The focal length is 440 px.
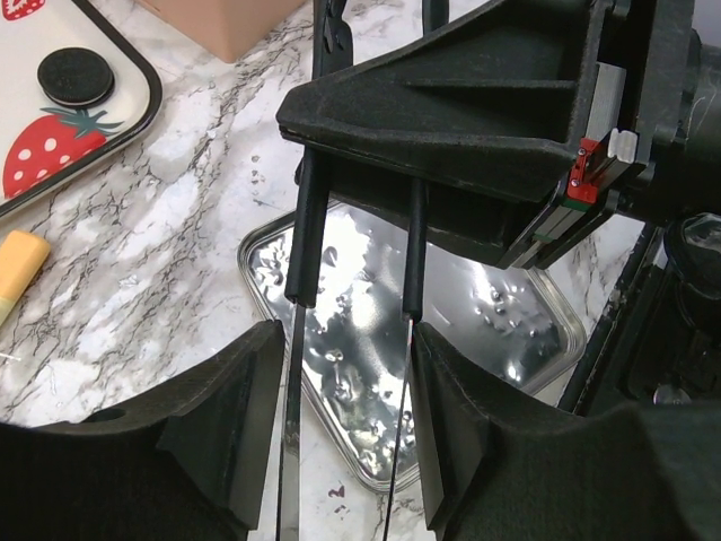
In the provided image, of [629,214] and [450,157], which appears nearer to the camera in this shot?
[450,157]

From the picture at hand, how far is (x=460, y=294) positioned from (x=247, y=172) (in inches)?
6.89

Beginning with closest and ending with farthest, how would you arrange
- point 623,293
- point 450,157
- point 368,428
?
point 450,157 < point 368,428 < point 623,293

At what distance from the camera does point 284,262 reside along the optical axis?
0.298 meters

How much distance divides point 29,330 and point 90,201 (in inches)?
3.52

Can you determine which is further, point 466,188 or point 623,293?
point 623,293

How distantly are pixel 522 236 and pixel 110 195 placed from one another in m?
0.273

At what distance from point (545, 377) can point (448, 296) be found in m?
0.086

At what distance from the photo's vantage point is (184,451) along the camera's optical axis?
0.068 metres

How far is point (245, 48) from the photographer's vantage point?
0.350 meters

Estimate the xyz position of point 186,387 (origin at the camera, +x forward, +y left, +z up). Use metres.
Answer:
(0.089, 0.035, -0.024)

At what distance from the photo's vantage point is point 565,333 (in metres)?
0.313

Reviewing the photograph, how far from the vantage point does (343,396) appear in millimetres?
274

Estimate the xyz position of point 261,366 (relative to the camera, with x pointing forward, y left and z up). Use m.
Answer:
(0.119, 0.027, -0.026)

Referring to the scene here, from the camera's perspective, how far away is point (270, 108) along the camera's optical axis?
340 millimetres

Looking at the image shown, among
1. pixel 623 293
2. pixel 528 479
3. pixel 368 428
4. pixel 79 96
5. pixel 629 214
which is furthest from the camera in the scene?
pixel 623 293

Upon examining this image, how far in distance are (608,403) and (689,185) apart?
0.721 ft

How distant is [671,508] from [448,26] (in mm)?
138

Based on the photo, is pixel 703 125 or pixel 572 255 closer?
pixel 703 125

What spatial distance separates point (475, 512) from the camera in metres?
0.067

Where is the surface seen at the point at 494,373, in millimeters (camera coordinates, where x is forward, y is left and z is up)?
(295, -90, -69)

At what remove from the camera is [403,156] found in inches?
4.93

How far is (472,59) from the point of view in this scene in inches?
5.26
